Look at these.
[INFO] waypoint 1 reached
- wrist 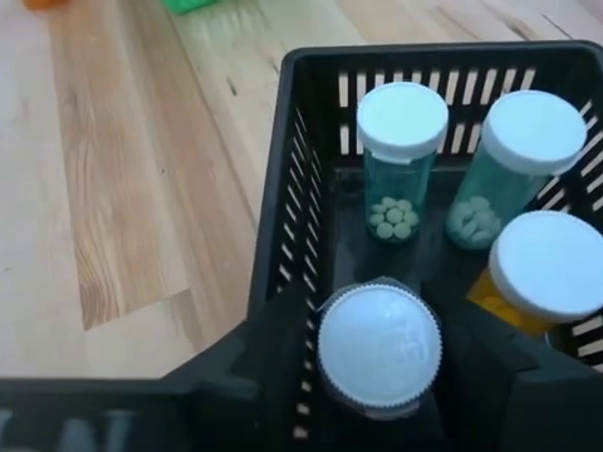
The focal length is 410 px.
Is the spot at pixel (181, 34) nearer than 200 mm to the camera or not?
Nope
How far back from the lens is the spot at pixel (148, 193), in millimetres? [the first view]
198 mm
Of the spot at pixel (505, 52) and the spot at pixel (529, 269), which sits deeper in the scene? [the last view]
The spot at pixel (505, 52)
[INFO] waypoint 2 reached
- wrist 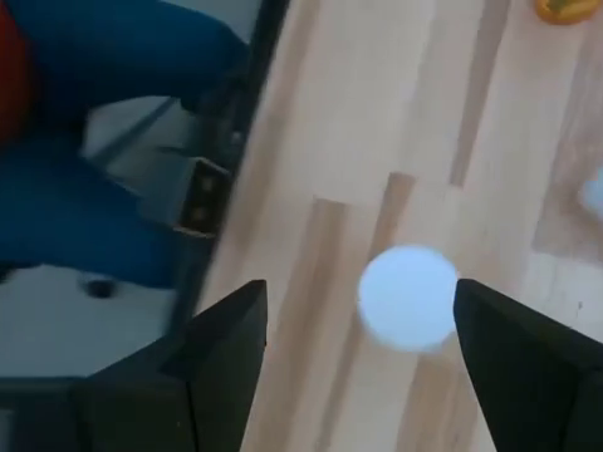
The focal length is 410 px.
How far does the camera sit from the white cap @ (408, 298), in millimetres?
160 mm
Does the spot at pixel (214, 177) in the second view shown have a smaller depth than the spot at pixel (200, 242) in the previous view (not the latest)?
Nope
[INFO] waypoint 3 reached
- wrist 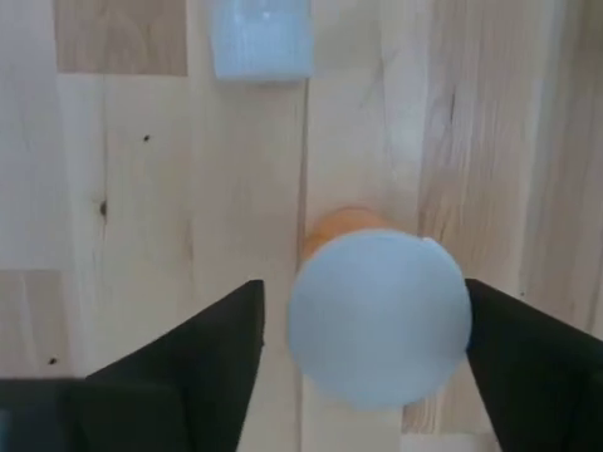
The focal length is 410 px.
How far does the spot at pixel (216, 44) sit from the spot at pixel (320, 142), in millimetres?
49 mm
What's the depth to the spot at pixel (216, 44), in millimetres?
141 mm
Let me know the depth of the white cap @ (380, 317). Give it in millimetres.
86 mm
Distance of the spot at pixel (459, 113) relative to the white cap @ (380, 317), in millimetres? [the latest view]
92 mm
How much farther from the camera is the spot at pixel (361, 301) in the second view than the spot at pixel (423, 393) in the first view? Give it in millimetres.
91 mm
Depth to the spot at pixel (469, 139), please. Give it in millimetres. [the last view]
146 mm
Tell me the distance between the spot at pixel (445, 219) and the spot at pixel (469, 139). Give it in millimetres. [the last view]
30 mm
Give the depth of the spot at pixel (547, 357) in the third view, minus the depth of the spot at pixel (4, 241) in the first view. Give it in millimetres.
-127 mm
